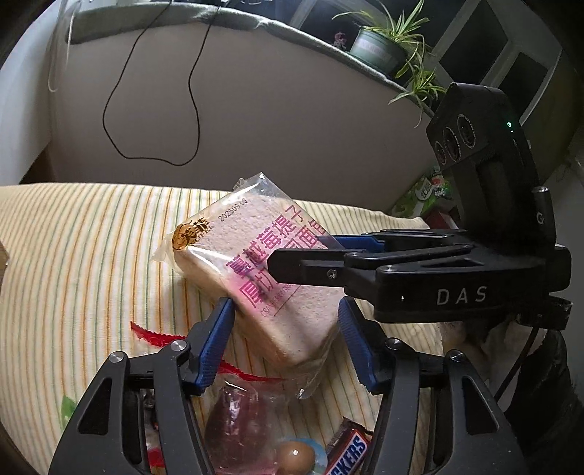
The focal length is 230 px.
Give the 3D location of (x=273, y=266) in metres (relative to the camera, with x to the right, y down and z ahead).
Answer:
(-0.007, 0.012, 0.113)

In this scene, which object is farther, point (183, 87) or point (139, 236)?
point (183, 87)

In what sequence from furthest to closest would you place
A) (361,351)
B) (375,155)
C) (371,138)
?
(375,155) > (371,138) > (361,351)

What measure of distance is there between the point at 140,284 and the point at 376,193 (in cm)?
78.0

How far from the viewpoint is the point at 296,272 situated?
4.17 inches

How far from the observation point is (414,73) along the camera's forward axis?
0.306 m

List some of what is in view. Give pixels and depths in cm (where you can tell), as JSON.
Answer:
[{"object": "small brown ball", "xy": [295, 456]}, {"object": "black cable", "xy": [197, 116]}, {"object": "red-edged packet", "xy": [233, 420], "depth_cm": 8.3}, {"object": "striped cloth", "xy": [73, 255]}, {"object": "bread", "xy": [255, 263], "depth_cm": 12.5}, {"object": "plant", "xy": [386, 48]}]

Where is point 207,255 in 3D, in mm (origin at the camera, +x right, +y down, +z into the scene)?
(-44, 7, 118)

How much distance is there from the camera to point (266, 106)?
41.7 centimetres

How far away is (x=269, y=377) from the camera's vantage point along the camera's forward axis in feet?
0.416

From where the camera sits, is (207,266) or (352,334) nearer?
(352,334)

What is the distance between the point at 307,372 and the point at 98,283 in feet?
0.504

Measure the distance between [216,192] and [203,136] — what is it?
32.6 centimetres

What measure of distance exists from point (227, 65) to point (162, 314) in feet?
1.411

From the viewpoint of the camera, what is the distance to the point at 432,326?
217 millimetres

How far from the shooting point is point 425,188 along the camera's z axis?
70.6cm

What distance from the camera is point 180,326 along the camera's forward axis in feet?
0.411

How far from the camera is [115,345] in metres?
0.097
